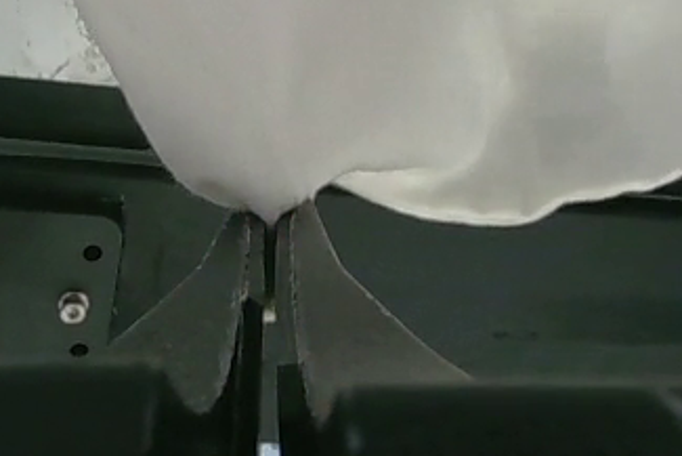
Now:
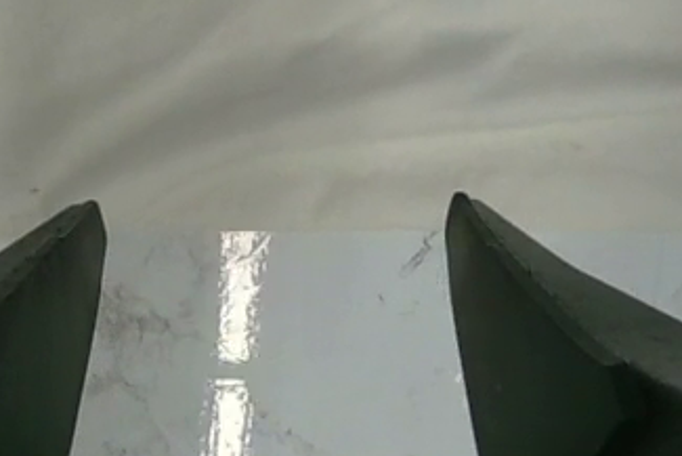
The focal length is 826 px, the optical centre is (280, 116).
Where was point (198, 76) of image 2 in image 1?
out of view
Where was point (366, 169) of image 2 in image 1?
out of view
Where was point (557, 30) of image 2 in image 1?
out of view
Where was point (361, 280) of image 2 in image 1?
out of view
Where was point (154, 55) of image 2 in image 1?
out of view
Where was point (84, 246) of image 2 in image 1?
on the gripper
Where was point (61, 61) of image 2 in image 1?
out of view
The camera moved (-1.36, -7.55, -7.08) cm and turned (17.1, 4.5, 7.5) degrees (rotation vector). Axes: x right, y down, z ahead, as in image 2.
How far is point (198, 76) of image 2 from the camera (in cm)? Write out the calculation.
In image 1: out of view, so can't triangulate
Depth by eye ≈ 31.3 cm
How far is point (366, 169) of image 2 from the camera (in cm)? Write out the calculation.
In image 1: out of view, so can't triangulate
Depth by eye ≈ 34.0 cm
